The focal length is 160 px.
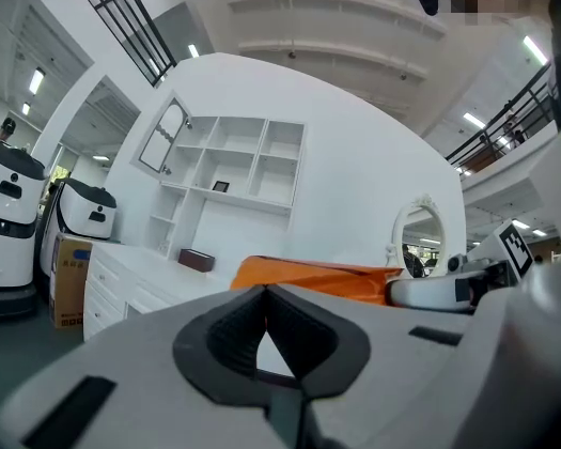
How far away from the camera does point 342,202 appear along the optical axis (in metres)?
1.161

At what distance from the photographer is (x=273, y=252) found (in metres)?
1.124

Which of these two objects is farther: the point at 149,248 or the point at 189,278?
the point at 149,248

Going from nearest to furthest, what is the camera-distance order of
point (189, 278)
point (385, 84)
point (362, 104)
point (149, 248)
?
1. point (189, 278)
2. point (149, 248)
3. point (362, 104)
4. point (385, 84)

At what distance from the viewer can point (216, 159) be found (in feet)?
3.794

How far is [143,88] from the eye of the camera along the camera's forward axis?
132.5 centimetres

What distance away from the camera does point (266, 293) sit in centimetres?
10.7

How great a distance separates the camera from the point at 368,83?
3.309 metres

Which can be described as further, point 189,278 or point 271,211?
point 271,211

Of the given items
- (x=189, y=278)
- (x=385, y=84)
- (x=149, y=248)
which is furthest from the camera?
(x=385, y=84)

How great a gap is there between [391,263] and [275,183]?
3.415 feet

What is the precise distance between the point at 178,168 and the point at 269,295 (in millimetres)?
1401

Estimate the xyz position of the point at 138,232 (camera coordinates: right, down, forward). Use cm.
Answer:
(-133.5, 11.2, 120.2)

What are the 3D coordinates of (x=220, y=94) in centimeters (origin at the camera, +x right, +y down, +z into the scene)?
(-65.8, -148.2, 141.5)

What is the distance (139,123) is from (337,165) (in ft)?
8.297

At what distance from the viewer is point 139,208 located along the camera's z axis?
1241 millimetres

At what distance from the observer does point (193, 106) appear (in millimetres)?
1406

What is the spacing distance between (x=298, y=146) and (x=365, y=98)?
4736 mm

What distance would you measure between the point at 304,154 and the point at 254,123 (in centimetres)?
46.1

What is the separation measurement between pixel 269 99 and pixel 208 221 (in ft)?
4.419

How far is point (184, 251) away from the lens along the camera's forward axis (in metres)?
0.948

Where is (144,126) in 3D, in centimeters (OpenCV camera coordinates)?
(-173.7, -123.6, 142.0)

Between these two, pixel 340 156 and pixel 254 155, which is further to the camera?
pixel 340 156
